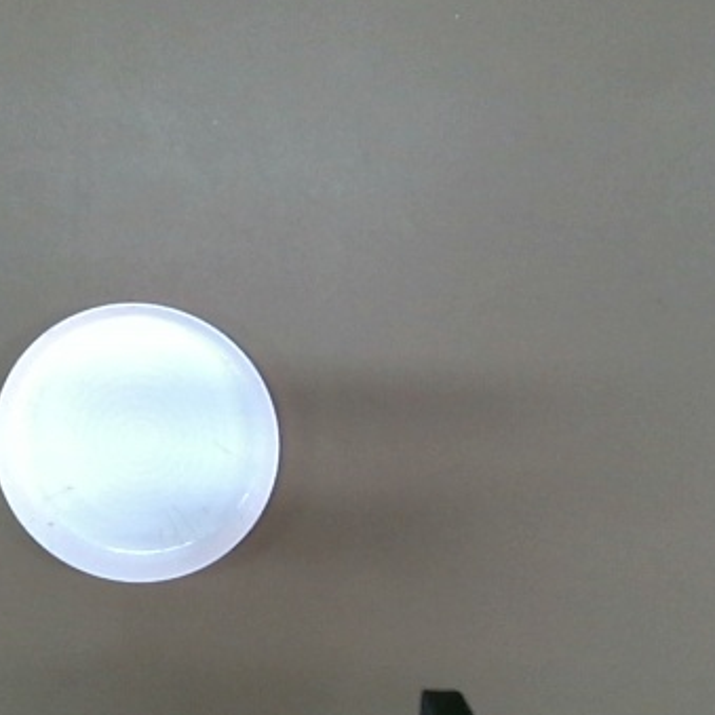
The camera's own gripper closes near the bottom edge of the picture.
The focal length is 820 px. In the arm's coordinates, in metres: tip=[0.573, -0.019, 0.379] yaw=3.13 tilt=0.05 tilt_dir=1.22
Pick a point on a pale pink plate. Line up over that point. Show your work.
Pale pink plate: at (136, 441)
Going straight down, the gripper lands at: (228, 412)
Gap right in the picture ~ -0.061 m
Gap up in the picture ~ -0.019 m
Picture right, in the arm's axes = (cos(yaw), sin(yaw)) = (cos(3.13), sin(3.13)) = (-1.000, 0.012)
Picture up, in the arm's axes = (-sin(yaw), cos(yaw)) = (-0.012, -1.000)
Move = gap right * picture right + gap up * picture up = -0.061 * (-1.000, 0.012) + (-0.019) * (-0.012, -1.000) = (0.061, 0.018) m
New position = tip + move = (0.573, -0.019) + (0.061, 0.018) = (0.634, -0.001) m
Length of the move = sqrt(0.061**2 + 0.018**2) = 0.064 m
Lined up before the move (within 0.02 m)? 0.064 >= 0.02, so no
